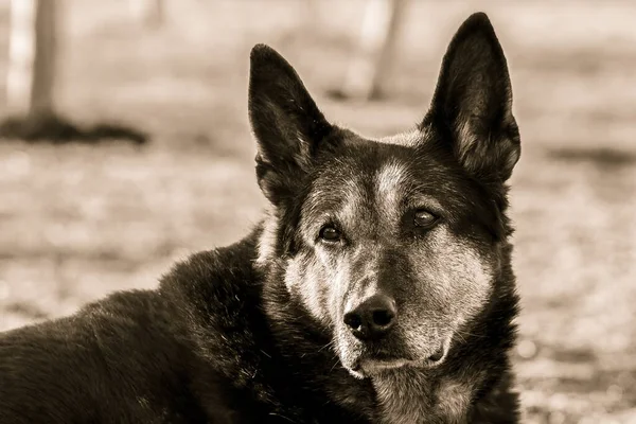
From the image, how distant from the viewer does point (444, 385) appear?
495 cm

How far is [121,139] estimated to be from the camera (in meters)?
17.2

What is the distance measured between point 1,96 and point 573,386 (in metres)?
16.2

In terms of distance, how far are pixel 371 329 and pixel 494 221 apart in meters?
0.98

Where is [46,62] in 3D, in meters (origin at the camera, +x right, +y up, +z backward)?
(-4.77, 2.63, -17.25)

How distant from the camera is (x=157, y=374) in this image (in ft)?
14.9

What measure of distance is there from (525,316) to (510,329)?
4.52 meters

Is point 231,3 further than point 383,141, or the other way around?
point 231,3

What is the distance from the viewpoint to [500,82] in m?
5.03

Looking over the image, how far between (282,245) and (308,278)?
0.77 feet

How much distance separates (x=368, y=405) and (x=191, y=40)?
25714mm

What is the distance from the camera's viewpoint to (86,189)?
1416 centimetres

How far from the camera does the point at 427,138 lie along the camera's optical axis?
5203 mm

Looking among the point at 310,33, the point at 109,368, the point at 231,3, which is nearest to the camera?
the point at 109,368

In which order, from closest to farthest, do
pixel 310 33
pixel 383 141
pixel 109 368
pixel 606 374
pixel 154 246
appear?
pixel 109 368 < pixel 383 141 < pixel 606 374 < pixel 154 246 < pixel 310 33

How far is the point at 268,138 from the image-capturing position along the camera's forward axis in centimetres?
525

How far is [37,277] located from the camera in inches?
380

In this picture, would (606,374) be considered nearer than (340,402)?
No

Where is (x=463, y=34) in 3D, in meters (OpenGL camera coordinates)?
(0.73, 0.89, -4.93)

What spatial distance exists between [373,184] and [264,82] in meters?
0.79

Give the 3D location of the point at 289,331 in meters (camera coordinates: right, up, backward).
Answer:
(-0.14, -0.59, -4.90)

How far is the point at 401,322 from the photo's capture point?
14.8ft

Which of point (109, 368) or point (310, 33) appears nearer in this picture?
point (109, 368)
